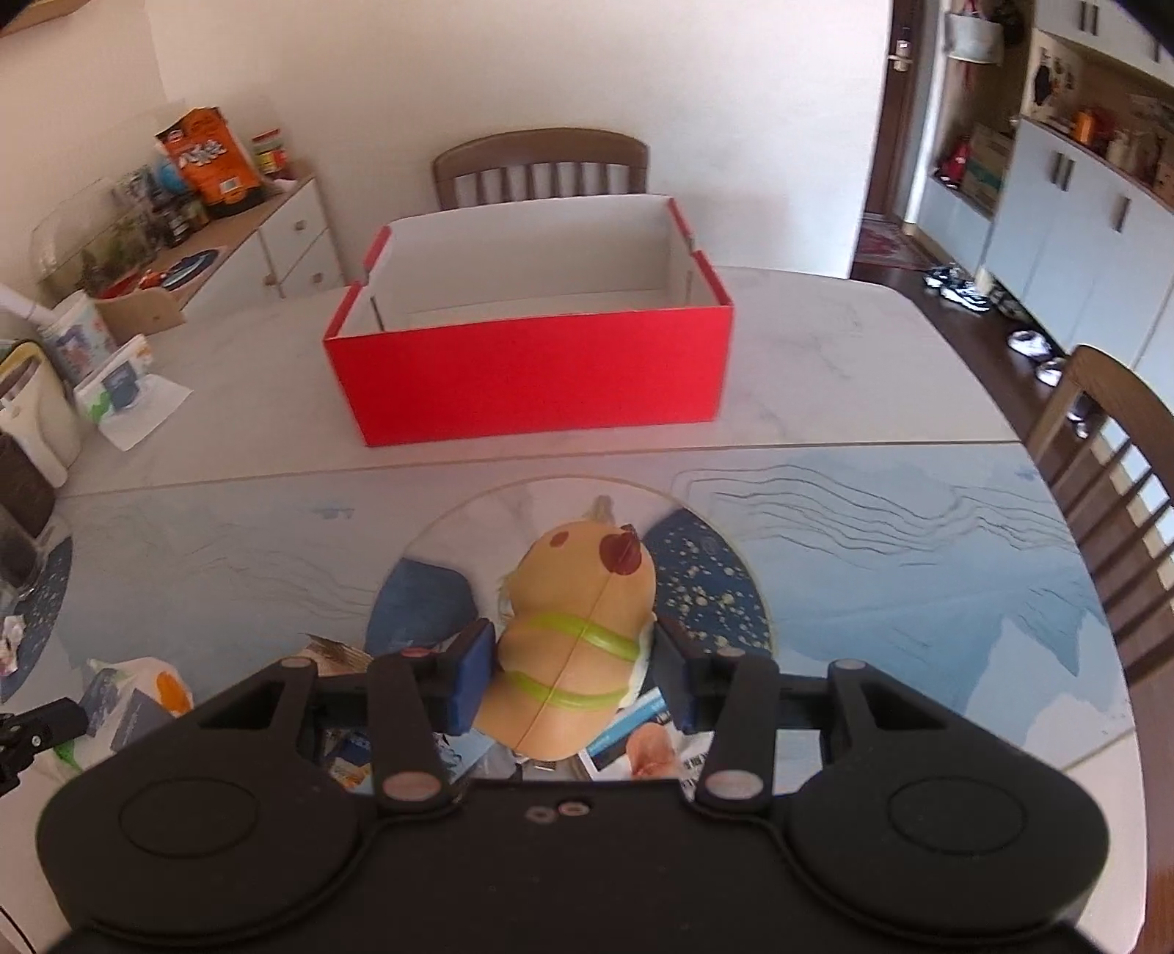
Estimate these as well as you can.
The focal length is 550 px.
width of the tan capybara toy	0.034 metres
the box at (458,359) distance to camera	0.351 metres
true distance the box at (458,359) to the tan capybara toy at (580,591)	0.259 metres
